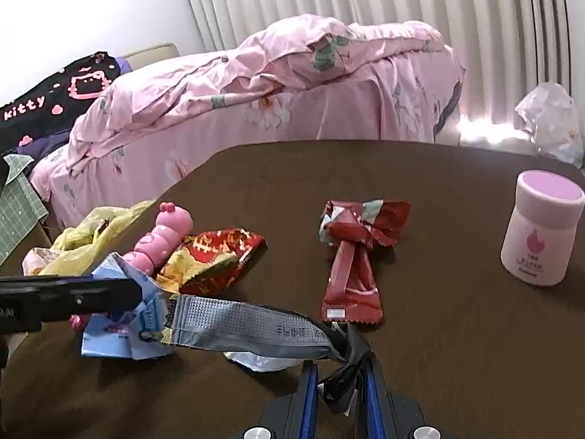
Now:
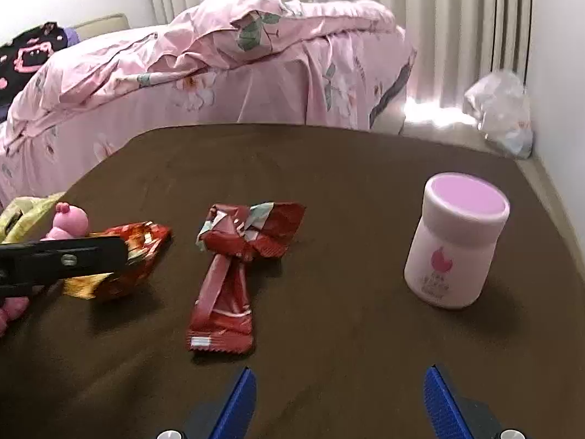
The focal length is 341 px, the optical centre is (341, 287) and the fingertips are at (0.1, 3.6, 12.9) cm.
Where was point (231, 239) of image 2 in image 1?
[354, 227]
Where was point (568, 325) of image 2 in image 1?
out of view
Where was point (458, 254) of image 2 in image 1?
[549, 235]
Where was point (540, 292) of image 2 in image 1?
out of view
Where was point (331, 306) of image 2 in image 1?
[445, 284]
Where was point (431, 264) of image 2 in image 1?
[526, 246]
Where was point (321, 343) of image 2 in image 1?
[442, 314]
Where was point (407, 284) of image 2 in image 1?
[505, 266]
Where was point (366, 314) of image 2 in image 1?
[476, 289]
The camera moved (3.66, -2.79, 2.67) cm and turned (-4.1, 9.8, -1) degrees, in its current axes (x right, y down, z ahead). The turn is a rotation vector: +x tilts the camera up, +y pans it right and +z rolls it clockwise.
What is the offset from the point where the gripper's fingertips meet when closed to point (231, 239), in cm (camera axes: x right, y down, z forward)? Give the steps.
In image 1: (354, 227)
Lens distortion: too large to triangulate
Depth by eye ≈ 19.2 cm
Right of the camera ≈ -6.5 cm
Down from the camera ≈ -2.9 cm
Offset = (right, down, depth) - fingertips = (-6.5, -2.9, 19.2) - (0.1, 3.6, 12.9) = (-6.6, -6.5, 6.3) cm
Between the fingers? no
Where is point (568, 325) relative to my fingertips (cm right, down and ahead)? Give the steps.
In image 1: out of view, so can't triangulate
Depth by eye ≈ 19.2 cm
Right of the camera ≈ 15.4 cm
Down from the camera ≈ 2.6 cm
Offset = (right, down, depth) - fingertips = (15.4, 2.6, 19.2) - (0.1, 3.6, 12.9) = (15.3, -1.0, 6.3) cm
Between the fingers? no
